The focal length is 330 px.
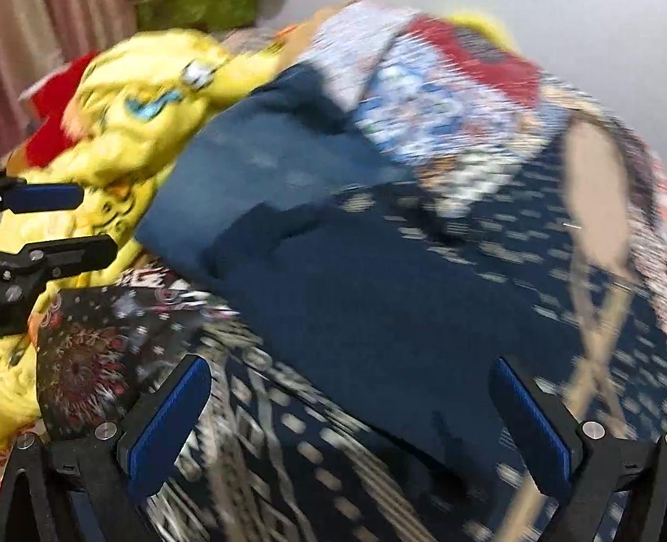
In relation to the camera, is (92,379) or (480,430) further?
(92,379)

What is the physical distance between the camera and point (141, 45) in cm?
33.5

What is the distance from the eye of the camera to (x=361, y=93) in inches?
15.44

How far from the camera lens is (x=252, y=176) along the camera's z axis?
32.1cm

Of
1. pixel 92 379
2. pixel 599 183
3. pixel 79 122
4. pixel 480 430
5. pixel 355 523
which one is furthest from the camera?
pixel 79 122

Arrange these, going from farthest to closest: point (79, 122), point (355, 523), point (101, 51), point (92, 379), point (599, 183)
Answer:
point (101, 51)
point (79, 122)
point (599, 183)
point (92, 379)
point (355, 523)

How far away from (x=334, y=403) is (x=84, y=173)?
1.065 feet

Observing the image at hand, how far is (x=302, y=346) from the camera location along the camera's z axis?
0.193m

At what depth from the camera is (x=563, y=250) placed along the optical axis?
0.230 metres

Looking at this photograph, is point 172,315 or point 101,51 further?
point 101,51

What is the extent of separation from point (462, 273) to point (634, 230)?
0.250 m

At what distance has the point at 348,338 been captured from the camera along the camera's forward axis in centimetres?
19.4

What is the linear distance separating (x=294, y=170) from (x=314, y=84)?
4.07 inches

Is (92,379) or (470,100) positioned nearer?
(92,379)

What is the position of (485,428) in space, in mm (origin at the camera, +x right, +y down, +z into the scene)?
(86, 91, 163)

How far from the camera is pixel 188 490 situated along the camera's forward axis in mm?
140

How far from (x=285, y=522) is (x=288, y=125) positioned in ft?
1.210

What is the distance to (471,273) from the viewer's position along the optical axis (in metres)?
0.218

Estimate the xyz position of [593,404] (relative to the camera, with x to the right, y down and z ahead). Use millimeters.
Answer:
(180, 95, 166)

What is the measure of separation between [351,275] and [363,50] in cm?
33.7

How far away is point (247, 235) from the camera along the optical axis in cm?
24.9

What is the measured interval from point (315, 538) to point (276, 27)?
68.91 inches

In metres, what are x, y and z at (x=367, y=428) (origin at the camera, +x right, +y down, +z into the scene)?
(0.019, 0.089, 0.173)
